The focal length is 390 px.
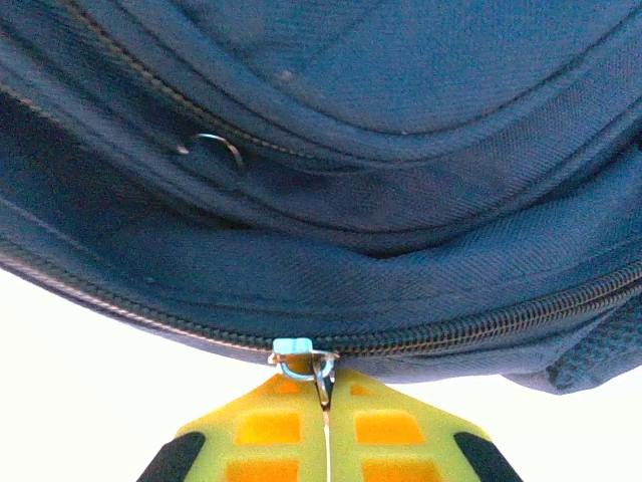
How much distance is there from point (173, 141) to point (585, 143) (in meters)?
0.10

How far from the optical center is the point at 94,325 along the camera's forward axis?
0.417 feet

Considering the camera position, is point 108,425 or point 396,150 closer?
point 396,150

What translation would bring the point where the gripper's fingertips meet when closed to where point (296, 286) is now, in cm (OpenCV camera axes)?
(-0.7, -2.5, -0.3)

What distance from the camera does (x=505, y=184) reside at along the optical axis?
9.4cm

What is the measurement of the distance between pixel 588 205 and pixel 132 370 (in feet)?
0.47

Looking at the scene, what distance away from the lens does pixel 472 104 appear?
0.08 metres

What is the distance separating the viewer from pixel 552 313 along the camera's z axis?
0.316 feet

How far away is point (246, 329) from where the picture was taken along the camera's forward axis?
87mm

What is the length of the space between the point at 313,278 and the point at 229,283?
19 mm

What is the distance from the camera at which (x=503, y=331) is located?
0.10 metres

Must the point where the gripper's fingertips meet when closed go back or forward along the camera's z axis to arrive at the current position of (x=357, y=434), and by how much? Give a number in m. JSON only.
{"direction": "back", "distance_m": 0.026}

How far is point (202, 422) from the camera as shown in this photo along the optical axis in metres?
0.07

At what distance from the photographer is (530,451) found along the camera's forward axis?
0.17m

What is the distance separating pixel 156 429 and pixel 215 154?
102 millimetres

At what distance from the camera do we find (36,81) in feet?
0.22

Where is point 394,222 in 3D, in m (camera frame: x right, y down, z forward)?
(0.017, -0.005, 0.094)

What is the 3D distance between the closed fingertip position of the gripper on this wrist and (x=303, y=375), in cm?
1.1

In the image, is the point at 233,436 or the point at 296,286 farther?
the point at 296,286

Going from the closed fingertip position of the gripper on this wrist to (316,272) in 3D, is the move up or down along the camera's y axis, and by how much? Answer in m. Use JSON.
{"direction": "up", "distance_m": 0.028}

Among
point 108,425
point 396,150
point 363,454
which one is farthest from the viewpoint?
point 108,425

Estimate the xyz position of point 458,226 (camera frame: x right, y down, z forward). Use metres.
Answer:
(0.034, -0.005, 0.097)

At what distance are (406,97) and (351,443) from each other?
0.06 meters

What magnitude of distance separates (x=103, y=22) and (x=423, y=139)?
0.06m

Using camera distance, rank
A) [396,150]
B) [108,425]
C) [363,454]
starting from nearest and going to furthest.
[363,454] < [396,150] < [108,425]

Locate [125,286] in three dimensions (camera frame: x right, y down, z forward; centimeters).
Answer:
(-4.2, 0.9, 8.4)

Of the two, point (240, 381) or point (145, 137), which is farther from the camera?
point (240, 381)
